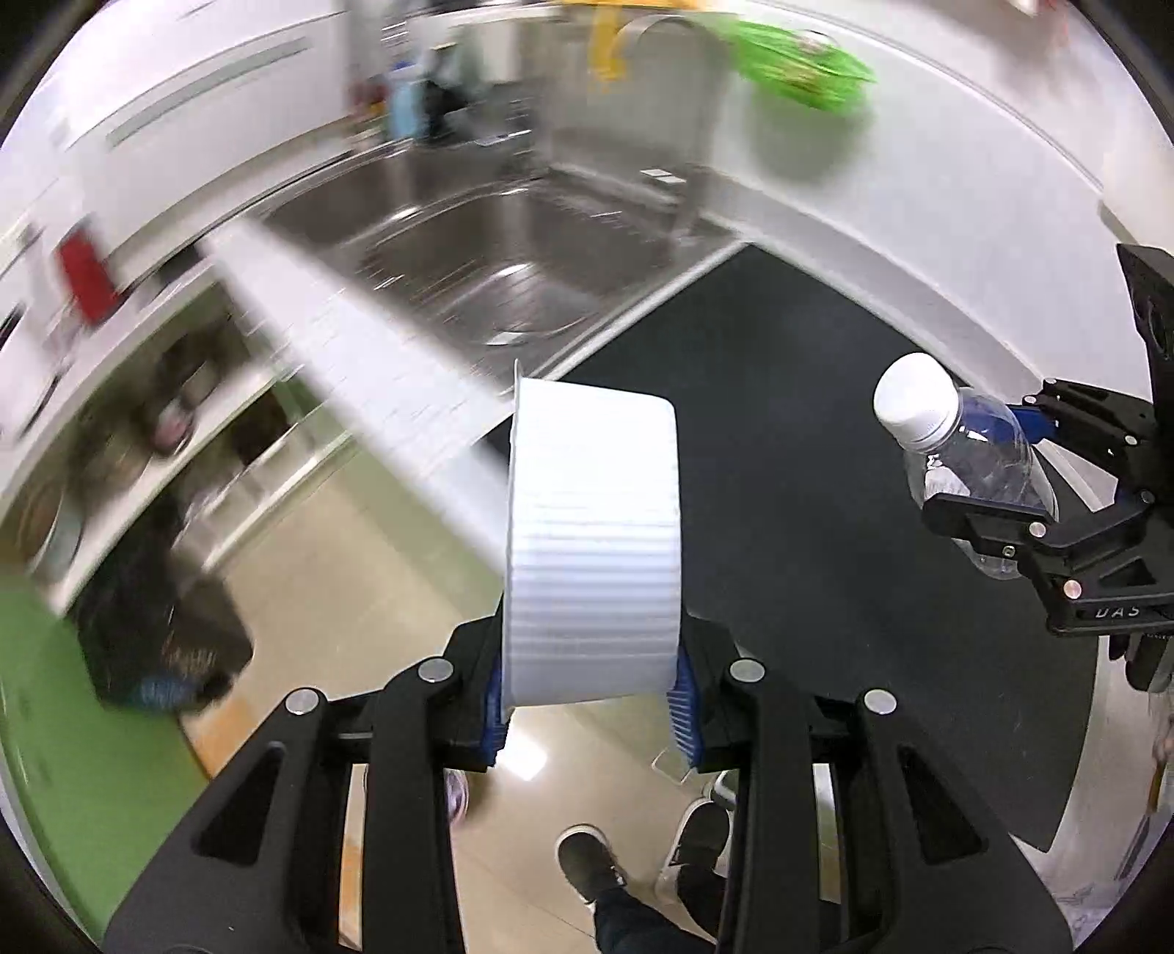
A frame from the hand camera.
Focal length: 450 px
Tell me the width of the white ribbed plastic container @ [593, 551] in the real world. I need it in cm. roughly 3.6 cm
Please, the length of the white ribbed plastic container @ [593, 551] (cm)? roughly 6.8 cm
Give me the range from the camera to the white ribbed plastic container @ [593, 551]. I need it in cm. roughly 9.0 cm
